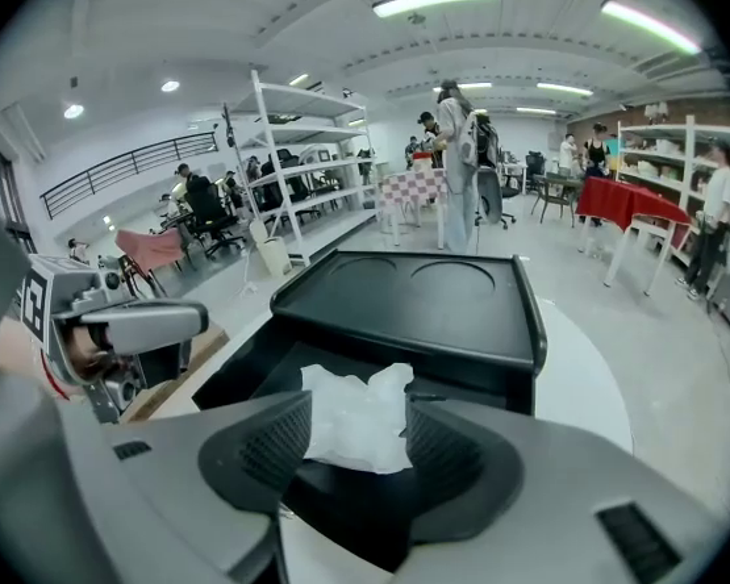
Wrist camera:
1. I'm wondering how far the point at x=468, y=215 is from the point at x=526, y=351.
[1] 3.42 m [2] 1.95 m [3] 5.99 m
2
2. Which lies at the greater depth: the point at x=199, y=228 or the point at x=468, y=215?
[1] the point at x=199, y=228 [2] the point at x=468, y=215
1
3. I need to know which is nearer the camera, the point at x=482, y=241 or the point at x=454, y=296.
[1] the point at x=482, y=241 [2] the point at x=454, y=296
2
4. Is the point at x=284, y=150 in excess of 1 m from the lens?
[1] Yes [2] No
1
